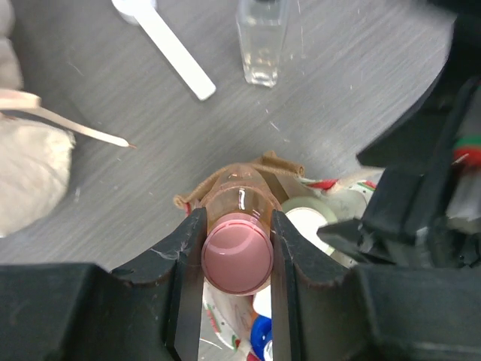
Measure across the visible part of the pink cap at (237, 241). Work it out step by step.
Actual span: about 3.1 cm
Opposite edges: (235, 293), (239, 213)
Span in pixels = sqrt((239 - 235)^2 + (293 - 213)^2) = 80 px
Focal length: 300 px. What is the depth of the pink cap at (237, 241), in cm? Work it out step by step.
Distance from the camera = focal length * actual span / span in pixels = 300 * 3.1 / 80 = 11.6 cm
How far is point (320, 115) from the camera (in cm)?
42.2
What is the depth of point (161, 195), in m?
0.433
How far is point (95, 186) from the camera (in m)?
0.440
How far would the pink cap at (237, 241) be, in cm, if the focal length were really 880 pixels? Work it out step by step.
Distance from the camera = focal length * actual span / span in pixels = 880 * 3.1 / 80 = 34.1 cm
